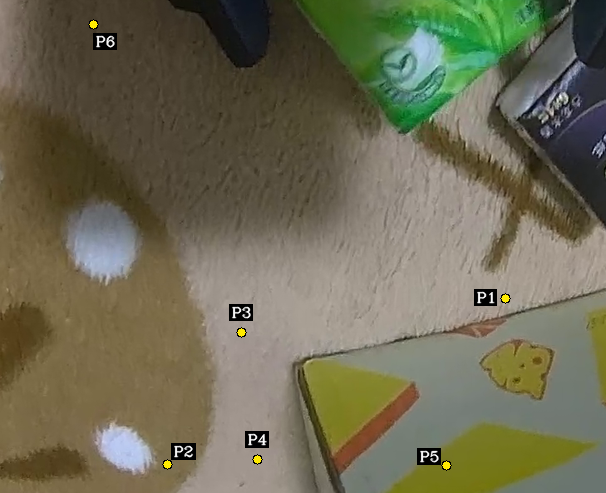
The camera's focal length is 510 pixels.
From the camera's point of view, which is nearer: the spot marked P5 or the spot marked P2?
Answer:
the spot marked P5
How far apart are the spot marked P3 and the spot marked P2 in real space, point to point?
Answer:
6.3 centimeters
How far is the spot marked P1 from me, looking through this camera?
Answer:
16.5 centimeters
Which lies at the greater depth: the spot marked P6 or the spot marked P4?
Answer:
the spot marked P4
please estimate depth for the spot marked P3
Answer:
15.2 centimeters
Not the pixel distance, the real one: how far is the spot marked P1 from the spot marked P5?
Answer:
7.3 centimeters
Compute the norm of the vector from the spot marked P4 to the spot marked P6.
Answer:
14.7 centimeters
